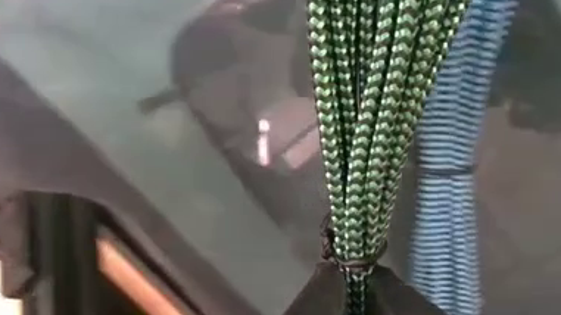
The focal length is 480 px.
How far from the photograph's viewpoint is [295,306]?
0.08 m

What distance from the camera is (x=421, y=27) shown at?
9.3 cm

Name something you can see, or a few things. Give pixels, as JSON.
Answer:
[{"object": "small dark tie", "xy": [361, 262]}]

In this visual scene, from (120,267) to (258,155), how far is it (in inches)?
3.50

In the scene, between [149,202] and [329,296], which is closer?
[329,296]

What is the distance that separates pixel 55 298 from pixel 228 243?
7.2 cm

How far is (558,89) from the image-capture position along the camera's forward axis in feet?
0.52

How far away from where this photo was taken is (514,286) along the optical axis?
191 mm

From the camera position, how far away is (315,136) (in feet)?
0.59

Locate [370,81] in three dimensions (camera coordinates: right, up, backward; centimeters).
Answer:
(1.8, 1.5, -9.6)

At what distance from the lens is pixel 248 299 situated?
0.695 feet

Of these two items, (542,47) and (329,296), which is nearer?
(329,296)

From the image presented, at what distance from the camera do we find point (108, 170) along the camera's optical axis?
20.0cm

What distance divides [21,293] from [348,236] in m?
0.12

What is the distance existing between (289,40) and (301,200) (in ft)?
0.20

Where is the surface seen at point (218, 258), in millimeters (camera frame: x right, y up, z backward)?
(-27, -44, -206)

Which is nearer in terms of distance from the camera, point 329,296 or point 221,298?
point 329,296

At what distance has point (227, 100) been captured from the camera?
0.592 feet
